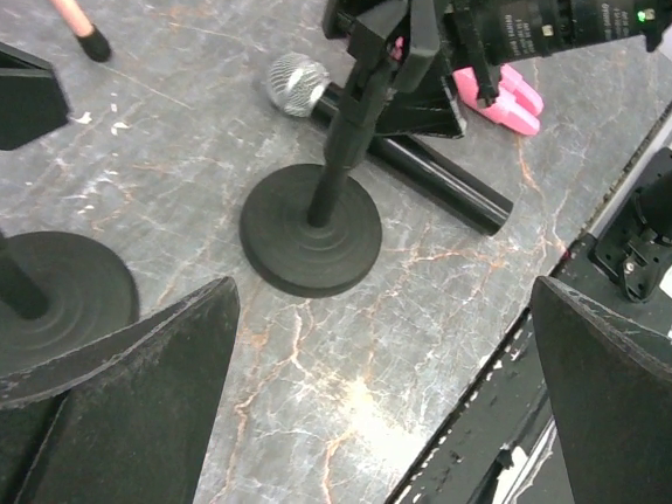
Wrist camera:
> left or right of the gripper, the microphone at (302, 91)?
Left!
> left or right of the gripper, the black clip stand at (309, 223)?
Left!
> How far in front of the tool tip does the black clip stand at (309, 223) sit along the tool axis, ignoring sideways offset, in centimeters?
About 16.0 cm, forward only.
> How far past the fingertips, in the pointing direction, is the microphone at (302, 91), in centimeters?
About 27.8 cm.
